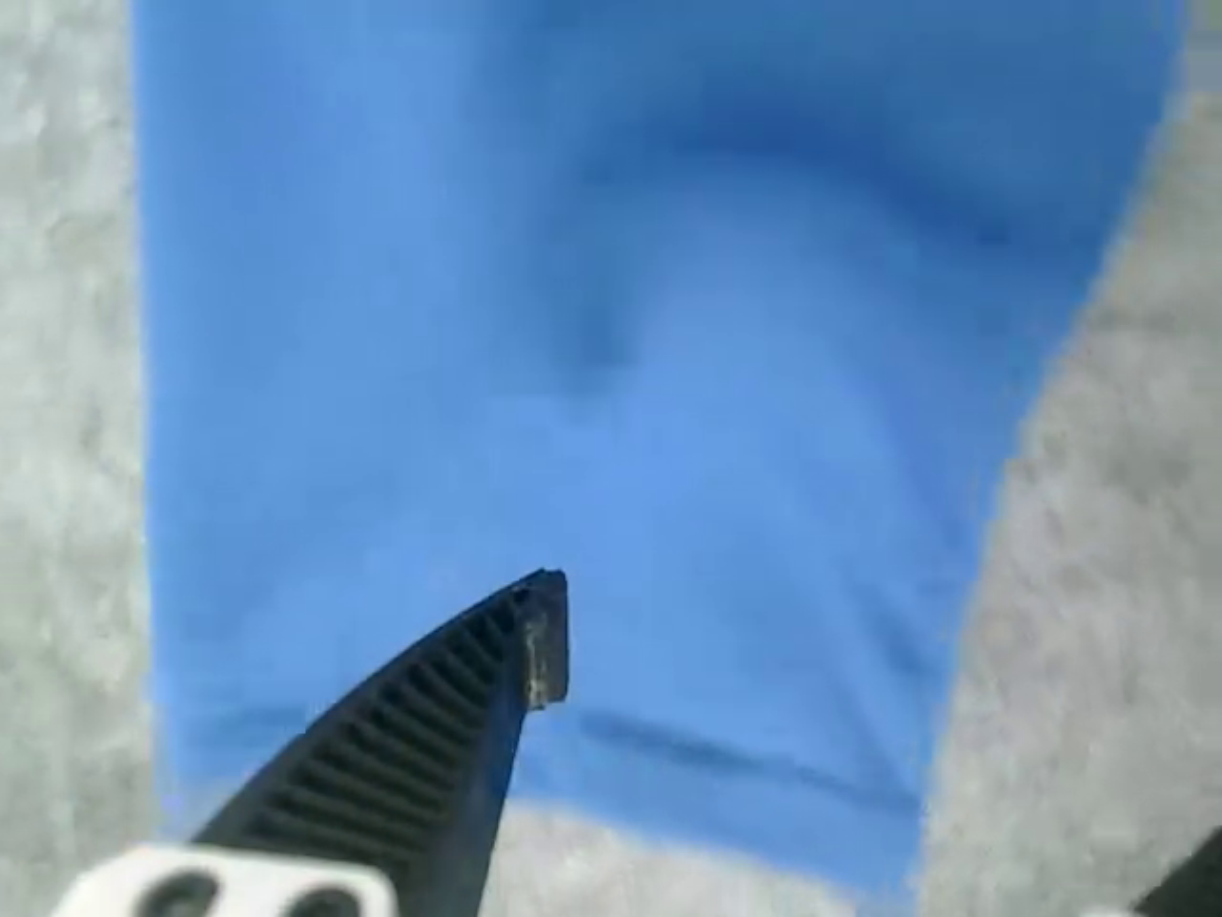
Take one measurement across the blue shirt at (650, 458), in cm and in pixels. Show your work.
Actual size ≈ 17.2 cm
Edges: (147, 458), (1003, 458)
Size in the image = 1003 - 147 = 856 px
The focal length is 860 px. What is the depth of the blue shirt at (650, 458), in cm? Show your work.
Depth = focal length × actual size / size in the image = 860 × 17.2 / 856 = 17.3 cm
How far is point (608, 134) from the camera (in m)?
0.149
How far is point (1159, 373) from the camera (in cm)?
16.3
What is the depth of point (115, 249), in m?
0.159
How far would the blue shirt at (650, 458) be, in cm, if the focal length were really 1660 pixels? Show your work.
Depth = focal length × actual size / size in the image = 1660 × 17.2 / 856 = 33.4 cm
